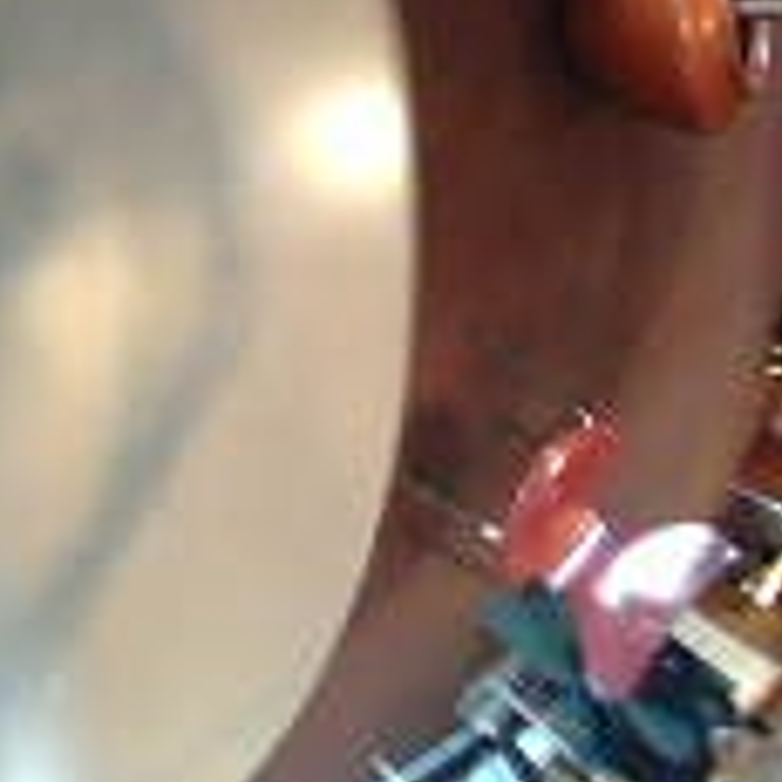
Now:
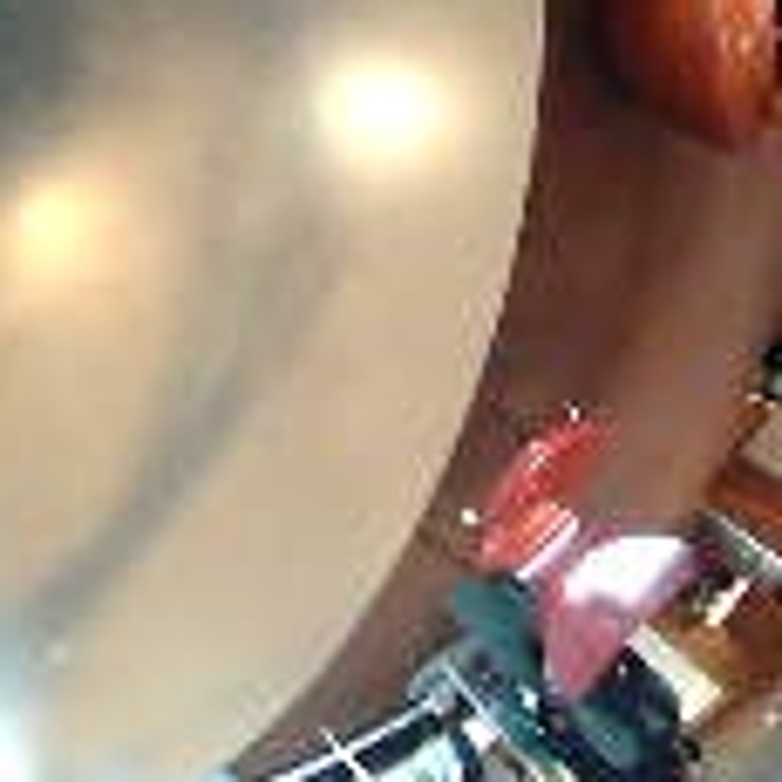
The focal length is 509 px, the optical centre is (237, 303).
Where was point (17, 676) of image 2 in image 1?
[21, 725]
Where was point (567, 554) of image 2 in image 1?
[598, 555]
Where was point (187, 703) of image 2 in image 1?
[184, 739]
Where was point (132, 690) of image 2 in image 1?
[126, 727]
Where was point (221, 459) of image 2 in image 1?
[168, 504]
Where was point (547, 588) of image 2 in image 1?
[581, 592]
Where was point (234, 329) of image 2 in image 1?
[160, 387]
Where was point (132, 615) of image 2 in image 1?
[111, 654]
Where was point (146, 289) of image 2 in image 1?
[72, 360]
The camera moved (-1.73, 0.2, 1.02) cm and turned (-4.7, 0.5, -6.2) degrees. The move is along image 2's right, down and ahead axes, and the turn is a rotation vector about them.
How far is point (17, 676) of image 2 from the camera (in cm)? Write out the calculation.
In image 1: (21, 725)
Lens distortion: too large to triangulate
Depth: about 10.2 cm
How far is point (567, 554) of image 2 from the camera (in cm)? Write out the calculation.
In image 1: (598, 555)
Lens distortion: too large to triangulate
Depth: about 111.7 cm
